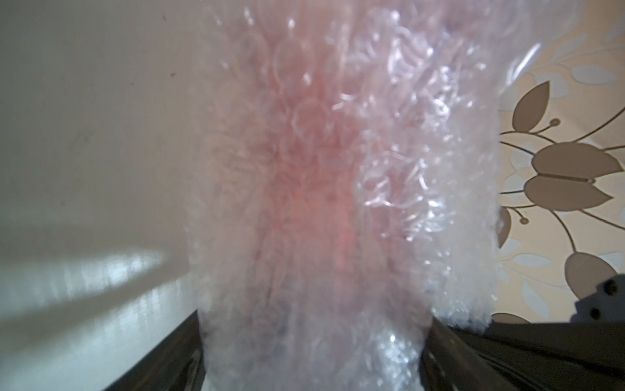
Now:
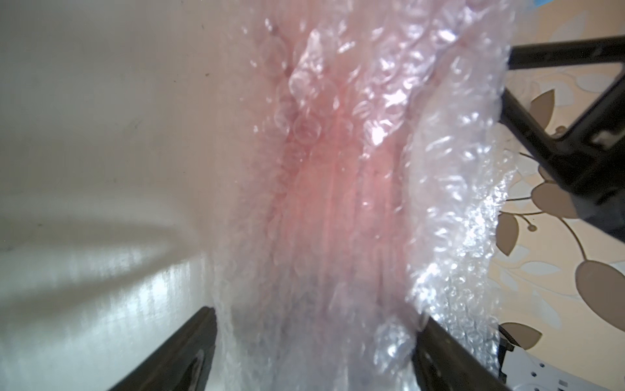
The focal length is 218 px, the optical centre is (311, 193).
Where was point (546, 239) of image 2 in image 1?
[537, 232]
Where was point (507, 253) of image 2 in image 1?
[499, 246]
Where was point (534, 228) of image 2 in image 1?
[526, 221]
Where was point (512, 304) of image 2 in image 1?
[503, 295]
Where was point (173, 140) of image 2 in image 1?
[135, 152]
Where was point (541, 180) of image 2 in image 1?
[534, 173]
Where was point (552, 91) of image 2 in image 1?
[547, 83]
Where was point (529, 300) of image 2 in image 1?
[519, 291]
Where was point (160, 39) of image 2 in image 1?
[111, 33]
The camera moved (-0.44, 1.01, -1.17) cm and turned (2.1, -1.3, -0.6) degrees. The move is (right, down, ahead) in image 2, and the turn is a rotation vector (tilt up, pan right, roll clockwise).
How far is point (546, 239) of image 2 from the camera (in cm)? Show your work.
Match in image 1: (537, 232)
Lens distortion: small
Corrected for the turn = (537, 232) rotated by (-2.1, 1.3, 0.6) degrees = (549, 244)
Shift in y = 244 − 239 = 5 px, too small to triangulate
Depth by eye ≈ 54.4 cm
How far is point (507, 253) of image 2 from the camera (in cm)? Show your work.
Match in image 1: (499, 246)
Lens distortion: small
Corrected for the turn = (499, 246) rotated by (-2.1, 1.3, 0.6) degrees = (509, 258)
Shift in y = 258 − 253 = 5 px, too small to triangulate
Depth by eye ≈ 60.0 cm
